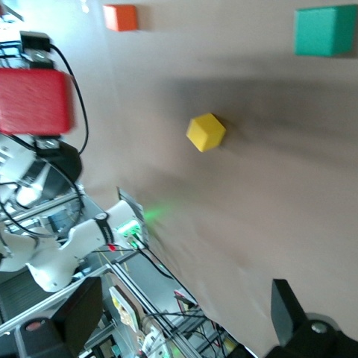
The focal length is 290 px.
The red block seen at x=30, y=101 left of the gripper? Yes.
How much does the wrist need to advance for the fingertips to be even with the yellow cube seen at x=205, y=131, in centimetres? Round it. 38
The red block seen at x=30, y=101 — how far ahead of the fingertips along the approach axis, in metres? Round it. 0.07
